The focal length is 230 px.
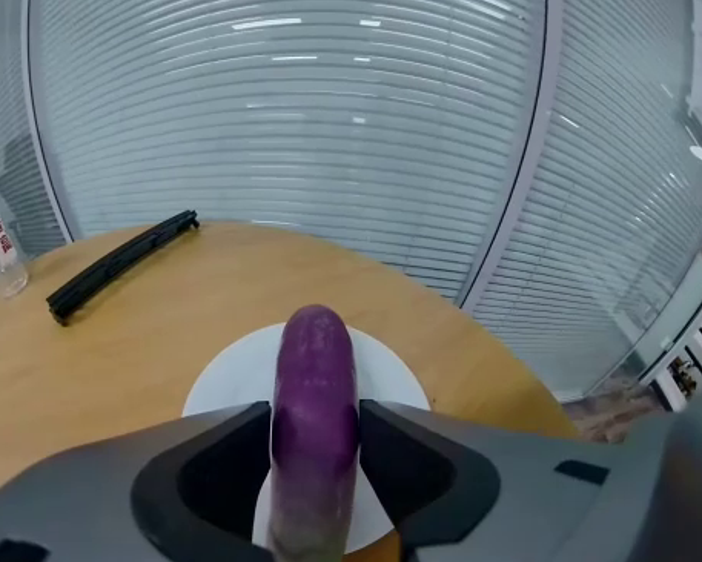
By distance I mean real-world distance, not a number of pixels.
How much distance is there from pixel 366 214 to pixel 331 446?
40.0 centimetres

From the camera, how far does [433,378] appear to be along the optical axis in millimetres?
190

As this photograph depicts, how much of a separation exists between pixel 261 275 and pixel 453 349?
0.234 metres

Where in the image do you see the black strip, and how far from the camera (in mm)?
(125, 263), 222 mm

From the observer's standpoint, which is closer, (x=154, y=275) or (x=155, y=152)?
(x=154, y=275)

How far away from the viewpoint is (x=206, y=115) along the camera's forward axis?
0.307 meters

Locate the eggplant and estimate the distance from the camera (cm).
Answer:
(317, 369), 10.9 cm

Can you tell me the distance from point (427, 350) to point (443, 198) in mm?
316

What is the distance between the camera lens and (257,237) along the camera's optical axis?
0.352 m

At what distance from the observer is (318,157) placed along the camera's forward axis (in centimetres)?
36.9

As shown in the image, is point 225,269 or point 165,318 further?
point 225,269

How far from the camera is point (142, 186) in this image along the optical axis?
360mm

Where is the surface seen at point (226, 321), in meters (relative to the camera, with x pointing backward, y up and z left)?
(-0.207, -0.041, 0.123)

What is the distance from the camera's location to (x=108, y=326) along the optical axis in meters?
0.167

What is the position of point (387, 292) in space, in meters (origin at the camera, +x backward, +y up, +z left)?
(-0.281, -0.014, -0.045)

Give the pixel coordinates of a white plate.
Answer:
(228,376)

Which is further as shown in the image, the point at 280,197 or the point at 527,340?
the point at 527,340

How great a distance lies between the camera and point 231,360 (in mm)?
164

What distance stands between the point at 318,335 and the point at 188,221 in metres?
0.354

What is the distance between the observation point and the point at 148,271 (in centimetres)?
24.9
